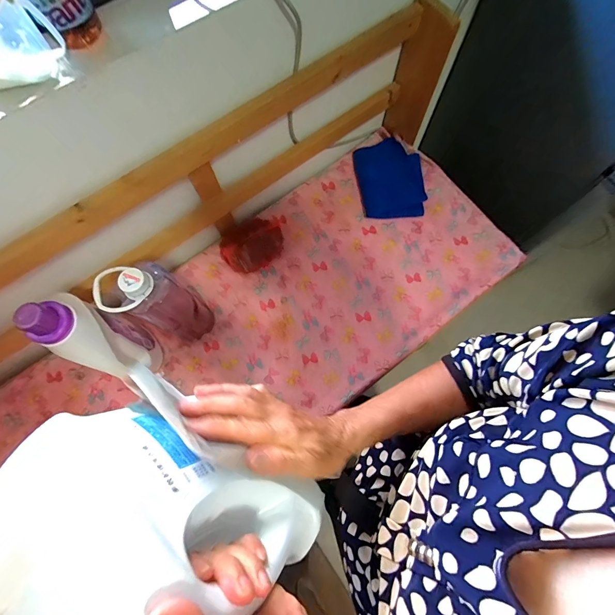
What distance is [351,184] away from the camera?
0.853 metres

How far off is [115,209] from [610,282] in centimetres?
167.5

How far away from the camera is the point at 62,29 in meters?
0.390

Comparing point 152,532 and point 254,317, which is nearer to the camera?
point 152,532

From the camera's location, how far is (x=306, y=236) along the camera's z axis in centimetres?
81.3

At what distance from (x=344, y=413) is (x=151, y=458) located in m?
0.191

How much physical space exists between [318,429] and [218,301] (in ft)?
1.751

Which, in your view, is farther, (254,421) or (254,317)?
(254,317)

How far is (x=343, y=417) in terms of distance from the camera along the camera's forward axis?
34.5 cm

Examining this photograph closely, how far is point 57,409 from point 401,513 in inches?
30.12

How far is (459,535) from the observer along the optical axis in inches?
8.87

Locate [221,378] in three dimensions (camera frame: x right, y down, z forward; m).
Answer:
(-0.180, 0.148, 0.712)

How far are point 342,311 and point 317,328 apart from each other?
0.232 feet

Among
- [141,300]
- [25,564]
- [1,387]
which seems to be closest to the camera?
[25,564]

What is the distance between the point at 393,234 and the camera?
817mm

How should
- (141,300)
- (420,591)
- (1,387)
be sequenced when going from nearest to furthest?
(420,591) → (141,300) → (1,387)

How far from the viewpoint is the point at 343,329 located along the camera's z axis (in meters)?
0.761

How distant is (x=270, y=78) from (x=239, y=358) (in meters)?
0.548

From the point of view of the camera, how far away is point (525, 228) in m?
1.010

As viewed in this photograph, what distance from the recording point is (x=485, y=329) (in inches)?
61.21

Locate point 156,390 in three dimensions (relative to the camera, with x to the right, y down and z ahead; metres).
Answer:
(-0.108, 0.060, 0.242)

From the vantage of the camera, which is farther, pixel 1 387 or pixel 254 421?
pixel 1 387

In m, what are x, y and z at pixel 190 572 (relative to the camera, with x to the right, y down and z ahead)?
(-0.065, 0.148, 0.189)
